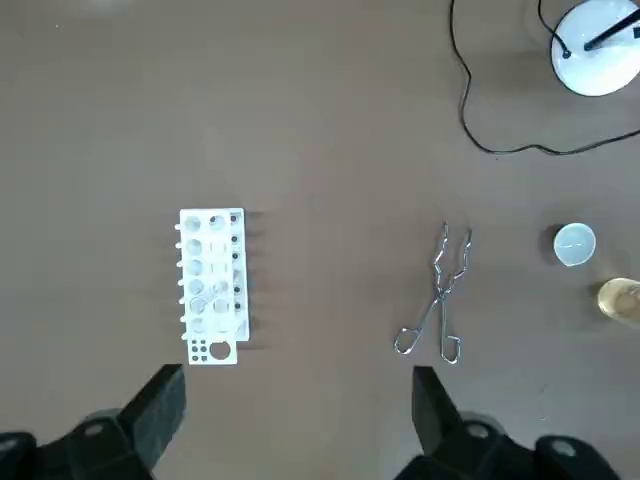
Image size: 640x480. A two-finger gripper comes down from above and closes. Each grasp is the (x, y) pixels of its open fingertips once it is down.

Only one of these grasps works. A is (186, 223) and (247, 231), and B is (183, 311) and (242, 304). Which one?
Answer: B

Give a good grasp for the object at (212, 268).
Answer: [[182, 288], [241, 285]]

